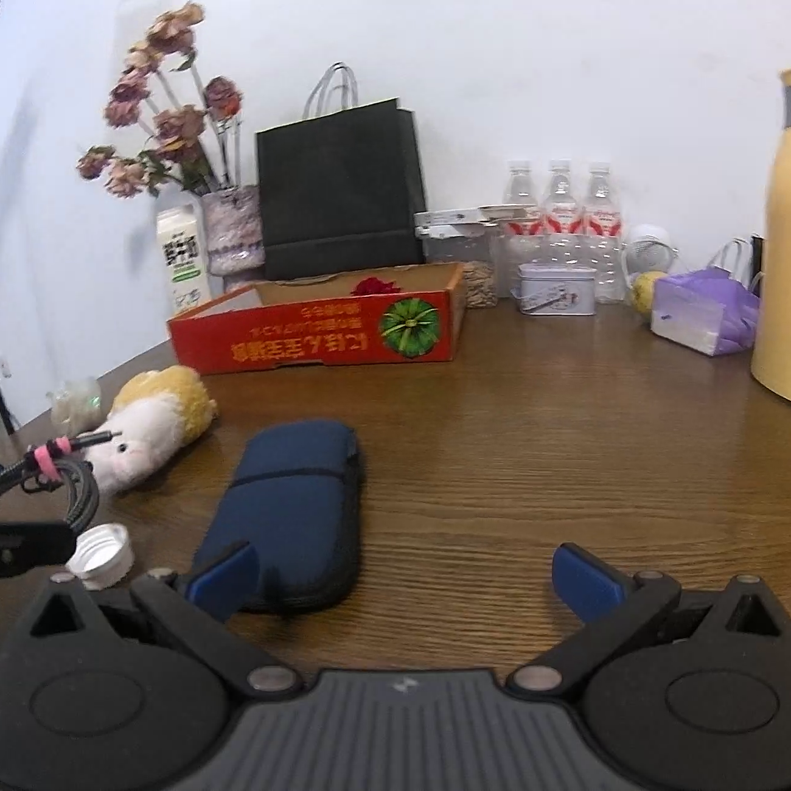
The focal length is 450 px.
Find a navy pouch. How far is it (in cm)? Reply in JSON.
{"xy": [289, 501], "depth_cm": 20.5}
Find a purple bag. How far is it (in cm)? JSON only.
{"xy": [704, 311], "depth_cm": 39.5}
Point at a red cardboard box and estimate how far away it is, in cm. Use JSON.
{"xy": [261, 325], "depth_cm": 44.6}
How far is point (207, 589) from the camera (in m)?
0.10
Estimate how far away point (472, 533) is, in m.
0.22
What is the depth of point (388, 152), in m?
0.54
